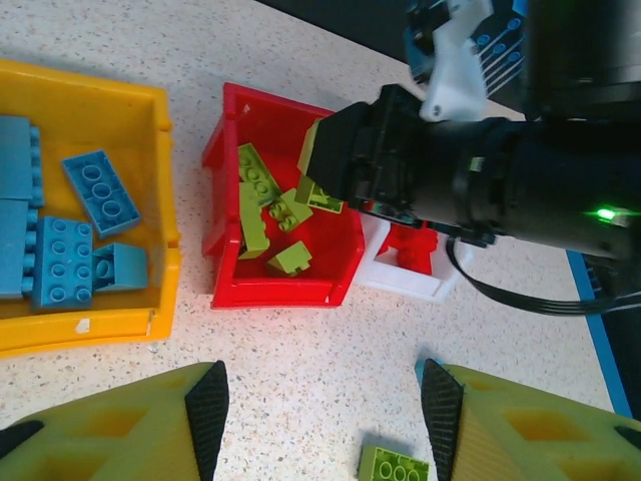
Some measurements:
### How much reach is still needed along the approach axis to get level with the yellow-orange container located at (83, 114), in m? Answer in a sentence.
In the gripper's forward direction, the gap from the tips to the yellow-orange container located at (83, 114) measures 0.229 m.

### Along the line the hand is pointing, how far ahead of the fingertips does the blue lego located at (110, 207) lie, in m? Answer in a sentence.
The remaining forward travel before the fingers are even with the blue lego located at (110, 207) is 0.209 m.

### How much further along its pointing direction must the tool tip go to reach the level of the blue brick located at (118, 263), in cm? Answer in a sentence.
The gripper's remaining advance to be level with the blue brick located at (118, 263) is 17.3 cm.

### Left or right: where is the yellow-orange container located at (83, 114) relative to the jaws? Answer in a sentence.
Aligning the TCP with the yellow-orange container located at (83, 114) requires a shift to the left.

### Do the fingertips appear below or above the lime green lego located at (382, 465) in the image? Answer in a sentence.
In the image, the fingertips are above the lime green lego located at (382, 465).

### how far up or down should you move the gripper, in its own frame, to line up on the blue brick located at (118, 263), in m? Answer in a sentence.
The TCP, moving up or down in gripper coordinates to center on the blue brick located at (118, 263), needs to go 0.070 m down.

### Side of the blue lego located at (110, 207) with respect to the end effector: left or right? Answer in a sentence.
With the gripper as reference, the blue lego located at (110, 207) sits to the left.

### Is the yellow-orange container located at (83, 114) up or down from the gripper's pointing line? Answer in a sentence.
To aim directly at the yellow-orange container located at (83, 114), the end effector must shift, in its own frame, up.

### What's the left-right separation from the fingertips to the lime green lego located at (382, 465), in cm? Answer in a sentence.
The TCP must translate sideways to align with the lime green lego located at (382, 465), by 5.0 cm to the right.

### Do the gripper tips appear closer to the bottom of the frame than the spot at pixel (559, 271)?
Yes.

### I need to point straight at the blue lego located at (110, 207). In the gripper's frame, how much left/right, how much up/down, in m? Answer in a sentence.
To center the blue lego located at (110, 207) on the tool axis, the gripper moves 0.168 m to the left and 0.042 m down.

